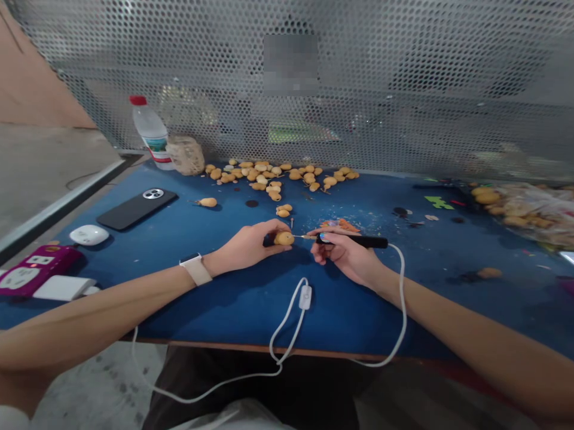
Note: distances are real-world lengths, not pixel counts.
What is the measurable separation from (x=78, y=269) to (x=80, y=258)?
0.086 feet

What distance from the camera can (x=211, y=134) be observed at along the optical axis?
0.557 meters

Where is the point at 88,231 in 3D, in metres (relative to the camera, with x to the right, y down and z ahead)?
(-0.376, 0.043, 0.307)

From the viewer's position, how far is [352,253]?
286 millimetres

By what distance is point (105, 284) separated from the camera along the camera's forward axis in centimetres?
26.1

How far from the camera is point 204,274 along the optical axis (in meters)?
0.252

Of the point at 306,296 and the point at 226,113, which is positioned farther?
the point at 226,113

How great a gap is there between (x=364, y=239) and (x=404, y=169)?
49.5 cm

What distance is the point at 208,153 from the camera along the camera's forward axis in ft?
1.892

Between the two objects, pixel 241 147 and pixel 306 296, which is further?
pixel 241 147

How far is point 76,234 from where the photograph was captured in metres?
0.294

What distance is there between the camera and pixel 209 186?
1.590 feet

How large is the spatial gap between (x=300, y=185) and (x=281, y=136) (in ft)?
0.707

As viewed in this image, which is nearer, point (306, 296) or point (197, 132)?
point (306, 296)

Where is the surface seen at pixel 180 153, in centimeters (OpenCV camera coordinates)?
(-26.8, -20.5, 43.9)

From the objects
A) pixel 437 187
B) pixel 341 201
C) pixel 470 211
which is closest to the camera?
pixel 341 201

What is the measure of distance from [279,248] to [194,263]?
0.140m

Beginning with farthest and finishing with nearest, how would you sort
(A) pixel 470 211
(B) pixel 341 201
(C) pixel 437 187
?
(C) pixel 437 187 > (A) pixel 470 211 > (B) pixel 341 201

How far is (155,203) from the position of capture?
399 millimetres

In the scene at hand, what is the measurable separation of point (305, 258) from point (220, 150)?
502 millimetres

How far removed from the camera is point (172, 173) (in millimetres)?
506

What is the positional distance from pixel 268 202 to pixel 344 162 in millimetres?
317

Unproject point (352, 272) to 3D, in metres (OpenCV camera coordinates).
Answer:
(0.104, 0.124, 0.316)
